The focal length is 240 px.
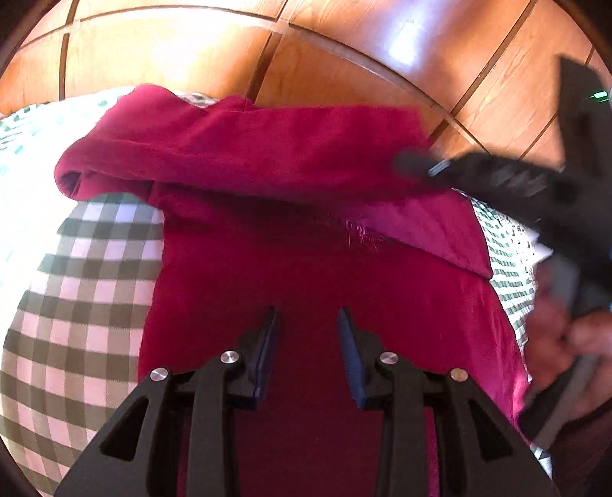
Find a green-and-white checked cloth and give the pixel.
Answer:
(83, 290)

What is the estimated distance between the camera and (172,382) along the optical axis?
5.9 cm

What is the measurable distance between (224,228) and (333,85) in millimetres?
336

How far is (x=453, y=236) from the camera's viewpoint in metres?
0.272

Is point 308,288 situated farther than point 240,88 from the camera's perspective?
No

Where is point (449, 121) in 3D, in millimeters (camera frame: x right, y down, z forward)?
(319, -286, 402)

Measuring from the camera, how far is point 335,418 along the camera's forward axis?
10.3 cm

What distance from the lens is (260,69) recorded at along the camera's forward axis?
0.943 ft

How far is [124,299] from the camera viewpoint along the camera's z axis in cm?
9.8

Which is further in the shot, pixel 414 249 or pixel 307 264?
pixel 414 249

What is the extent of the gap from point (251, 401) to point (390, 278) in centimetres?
15.3

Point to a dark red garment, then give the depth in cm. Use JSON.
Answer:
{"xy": [291, 244], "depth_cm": 16.0}

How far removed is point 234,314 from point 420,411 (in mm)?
97

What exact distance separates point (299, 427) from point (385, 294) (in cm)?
11.5

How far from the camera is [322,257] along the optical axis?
16.4cm

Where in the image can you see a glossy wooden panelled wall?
(345, 51)

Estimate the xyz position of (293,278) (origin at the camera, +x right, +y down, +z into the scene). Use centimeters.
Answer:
(-0.8, 1.9, 14.6)

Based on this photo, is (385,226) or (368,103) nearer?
(385,226)

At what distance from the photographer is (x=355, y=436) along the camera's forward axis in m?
0.099

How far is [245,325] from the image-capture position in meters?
0.113
